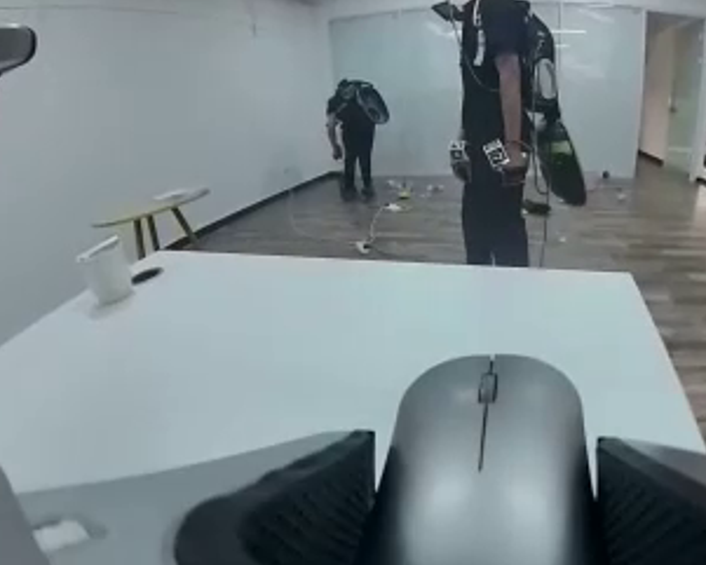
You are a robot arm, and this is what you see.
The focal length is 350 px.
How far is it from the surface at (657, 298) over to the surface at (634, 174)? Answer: 10.8 feet
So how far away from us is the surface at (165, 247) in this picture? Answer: 10.0 feet
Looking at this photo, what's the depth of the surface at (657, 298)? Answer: 4.1 feet
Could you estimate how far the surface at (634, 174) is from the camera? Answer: 11.1 feet
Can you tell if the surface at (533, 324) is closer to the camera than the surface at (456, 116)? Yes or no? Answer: yes
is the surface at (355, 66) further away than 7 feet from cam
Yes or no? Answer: yes
